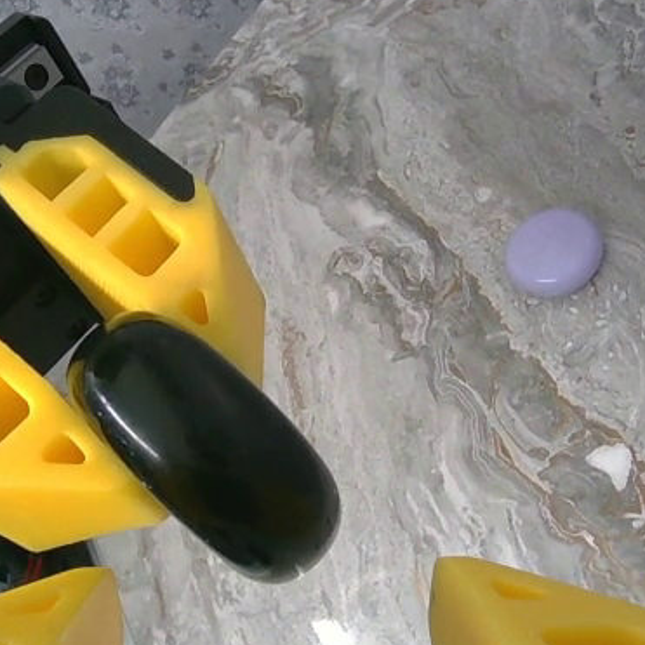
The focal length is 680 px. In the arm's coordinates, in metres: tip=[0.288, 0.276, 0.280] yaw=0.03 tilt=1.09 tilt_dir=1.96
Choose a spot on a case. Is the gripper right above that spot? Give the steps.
Case: at (214, 449)
Spot straight below the gripper: (282, 595)
Offset right in the picture ≈ -0.001 m
Offset up in the picture ≈ 0.018 m
Picture right, in the arm's axes = (cos(yaw), sin(yaw)) = (cos(0.03), sin(0.03)) = (1.000, 0.030)
Picture up, in the arm's axes = (-sin(yaw), cos(yaw)) = (-0.030, 1.000)
Move = offset right × picture right + offset up × picture up = -0.001 × (1.000, 0.030) + 0.018 × (-0.030, 1.000) = (-0.002, 0.018) m
New position = tip + move = (0.288, 0.276) + (-0.002, 0.018) = (0.286, 0.294) m
Length of the move = √((-0.002)² + 0.018²) = 0.018 m
Lined up (within 0.02 m)? 0.018 < 0.02, so yes
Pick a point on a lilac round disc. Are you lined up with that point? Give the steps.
Lilac round disc: at (555, 251)
Spot straight below the gripper: (282, 595)
Offset right in the picture ≈ 0.020 m
Offset up in the picture ≈ 0.201 m
Picture right, in the arm's axes = (cos(yaw), sin(yaw)) = (cos(0.03), sin(0.03)) = (1.000, 0.030)
Picture up, in the arm's axes = (-sin(yaw), cos(yaw)) = (-0.030, 1.000)
Move = offset right × picture right + offset up × picture up = 0.020 × (1.000, 0.030) + 0.201 × (-0.030, 1.000) = (0.014, 0.202) m
New position = tip + move = (0.288, 0.276) + (0.014, 0.202) = (0.302, 0.478) m
Length of the move = √(0.014² + 0.202²) = 0.202 m
Lined up (within 0.02 m)? 0.202 ≥ 0.02, so no
